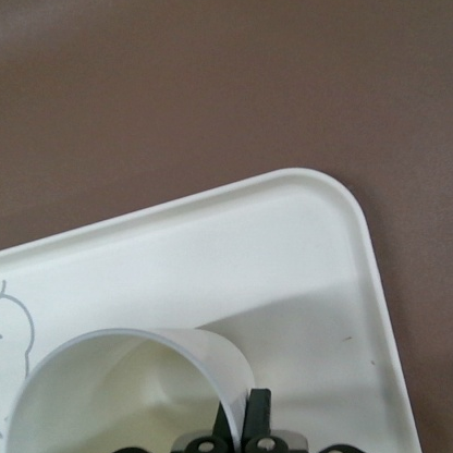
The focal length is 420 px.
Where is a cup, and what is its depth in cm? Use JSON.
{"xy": [114, 389], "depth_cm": 18.2}
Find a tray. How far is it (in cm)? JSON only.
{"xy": [262, 260], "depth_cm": 20.2}
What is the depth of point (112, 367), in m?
0.179
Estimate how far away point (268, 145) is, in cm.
20.6
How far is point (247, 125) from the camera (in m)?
0.209
